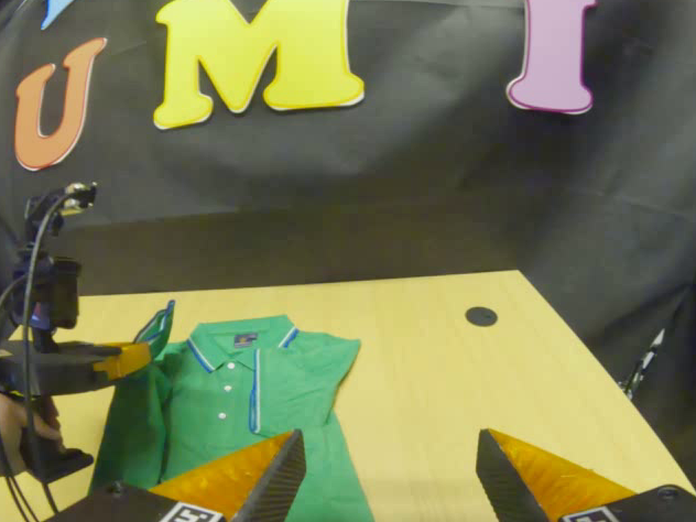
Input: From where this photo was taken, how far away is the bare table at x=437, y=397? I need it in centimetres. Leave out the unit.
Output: 38.5
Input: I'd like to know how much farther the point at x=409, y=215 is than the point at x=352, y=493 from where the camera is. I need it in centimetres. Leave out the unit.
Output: 29.6
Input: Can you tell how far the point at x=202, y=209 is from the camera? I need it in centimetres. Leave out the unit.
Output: 54.4
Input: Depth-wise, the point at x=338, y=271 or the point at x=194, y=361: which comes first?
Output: point at x=194, y=361
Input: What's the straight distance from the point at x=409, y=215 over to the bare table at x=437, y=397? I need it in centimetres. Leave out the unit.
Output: 32.5
